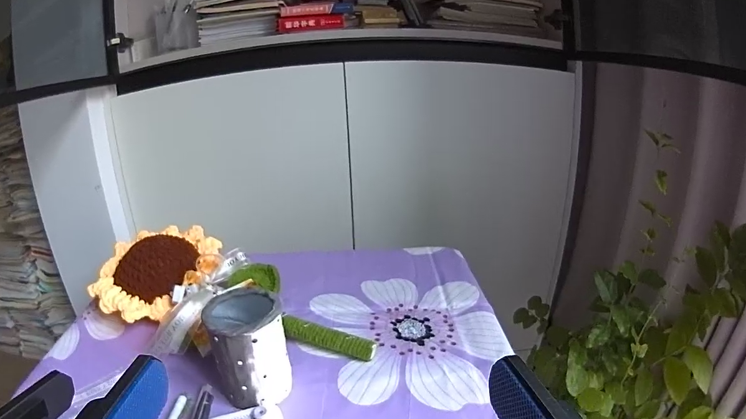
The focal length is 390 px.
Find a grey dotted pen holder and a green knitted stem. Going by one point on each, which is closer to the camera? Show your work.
Grey dotted pen holder: at (233, 332), depth ≈ 29.7 cm
Green knitted stem: at (326, 338), depth ≈ 40.6 cm
Depths: 29.7 < 40.6
Answer: grey dotted pen holder
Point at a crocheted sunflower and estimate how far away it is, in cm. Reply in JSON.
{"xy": [136, 282], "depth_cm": 46.4}
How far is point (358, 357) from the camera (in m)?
0.393
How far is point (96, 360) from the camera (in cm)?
40.1
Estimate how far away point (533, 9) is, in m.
0.702
